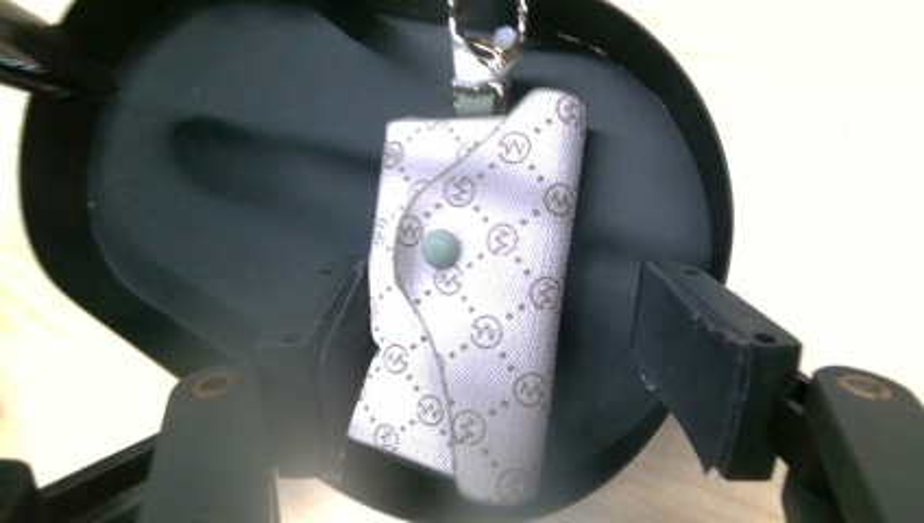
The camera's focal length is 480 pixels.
Prompt: In terms of width, is the pale green snap larger than 27 mm?
A) Yes
B) No
Response: B) No

Prompt: in the photo, does the silver metal clasp have to go down or up to get to the white fabric key pouch?
A) down
B) up
Response: A) down

Prompt: To put the silver metal clasp at the pale green snap, which way in the frame must it move? Choose up or down.
A) down
B) up
Response: A) down

